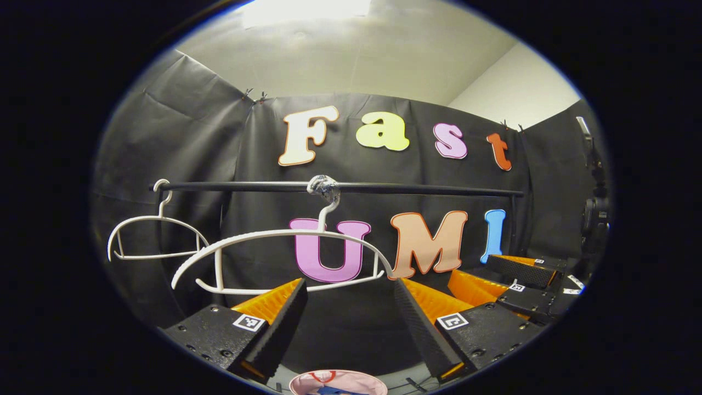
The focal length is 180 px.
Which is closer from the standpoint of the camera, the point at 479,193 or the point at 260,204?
the point at 479,193

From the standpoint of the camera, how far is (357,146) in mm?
635

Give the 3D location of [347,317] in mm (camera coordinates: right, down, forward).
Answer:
(-13, 474, 497)

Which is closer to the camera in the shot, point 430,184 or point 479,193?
point 479,193

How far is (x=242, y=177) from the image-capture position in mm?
620

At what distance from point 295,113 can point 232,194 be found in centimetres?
48.0

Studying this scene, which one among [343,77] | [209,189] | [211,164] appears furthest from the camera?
[343,77]

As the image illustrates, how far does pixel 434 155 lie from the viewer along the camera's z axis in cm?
62.4

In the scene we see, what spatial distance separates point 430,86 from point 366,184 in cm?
215.3

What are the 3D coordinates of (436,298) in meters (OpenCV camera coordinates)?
(0.061, 0.078, 0.095)

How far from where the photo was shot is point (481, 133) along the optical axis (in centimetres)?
66.6

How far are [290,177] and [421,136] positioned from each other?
55.7 centimetres

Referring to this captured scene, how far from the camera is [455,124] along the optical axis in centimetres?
67.1

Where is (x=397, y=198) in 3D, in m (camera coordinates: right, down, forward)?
(0.157, -0.008, 0.574)

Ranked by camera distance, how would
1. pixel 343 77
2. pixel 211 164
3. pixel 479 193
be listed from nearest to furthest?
pixel 479 193 < pixel 211 164 < pixel 343 77

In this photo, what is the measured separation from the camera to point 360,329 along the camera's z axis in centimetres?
47.9

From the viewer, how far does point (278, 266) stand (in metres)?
0.551

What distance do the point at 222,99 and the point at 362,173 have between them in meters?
0.733

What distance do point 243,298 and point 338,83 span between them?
7.170ft

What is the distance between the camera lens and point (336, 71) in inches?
53.99

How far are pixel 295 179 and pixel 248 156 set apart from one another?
0.272 m

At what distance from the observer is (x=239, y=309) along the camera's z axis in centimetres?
7.6

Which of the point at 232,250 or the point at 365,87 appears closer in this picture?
the point at 232,250
